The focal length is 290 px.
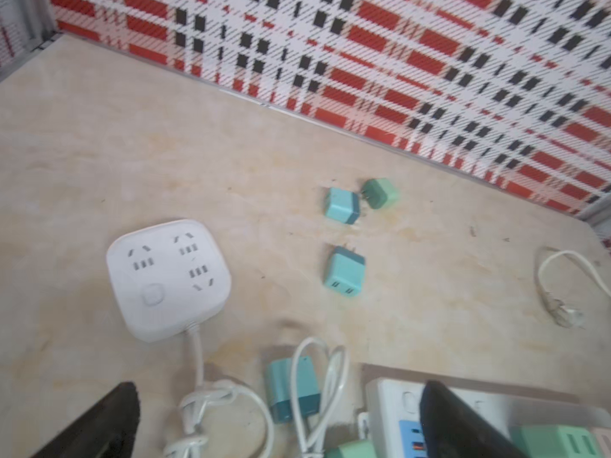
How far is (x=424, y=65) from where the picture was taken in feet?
1.782

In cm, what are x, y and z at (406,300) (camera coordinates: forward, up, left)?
(38.6, -8.7, -12.8)

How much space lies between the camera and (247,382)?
25.8cm

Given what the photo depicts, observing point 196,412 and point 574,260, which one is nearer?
point 196,412

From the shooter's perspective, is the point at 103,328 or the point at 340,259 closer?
the point at 103,328

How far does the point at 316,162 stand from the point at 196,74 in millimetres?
288

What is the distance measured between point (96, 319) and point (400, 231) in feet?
1.325

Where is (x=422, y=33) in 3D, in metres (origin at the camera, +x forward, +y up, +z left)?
(0.504, 0.301, -0.190)

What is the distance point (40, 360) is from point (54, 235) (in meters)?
0.113

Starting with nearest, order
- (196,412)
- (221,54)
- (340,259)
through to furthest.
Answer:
1. (196,412)
2. (340,259)
3. (221,54)

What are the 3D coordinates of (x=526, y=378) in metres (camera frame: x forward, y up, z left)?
(0.388, -0.176, -0.275)

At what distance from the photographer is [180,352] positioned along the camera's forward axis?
0.249 m

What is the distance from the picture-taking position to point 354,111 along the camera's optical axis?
1.986ft

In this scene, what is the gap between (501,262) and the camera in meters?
0.512

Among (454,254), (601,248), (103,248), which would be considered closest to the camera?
(103,248)

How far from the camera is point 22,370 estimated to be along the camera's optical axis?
0.200 m

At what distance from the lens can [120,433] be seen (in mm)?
80

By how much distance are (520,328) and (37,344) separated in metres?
0.563

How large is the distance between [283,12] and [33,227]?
45.3 centimetres

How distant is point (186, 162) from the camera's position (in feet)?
1.242

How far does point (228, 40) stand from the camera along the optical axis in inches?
19.75

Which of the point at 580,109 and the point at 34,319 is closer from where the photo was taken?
the point at 34,319

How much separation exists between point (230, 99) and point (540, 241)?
2.066ft
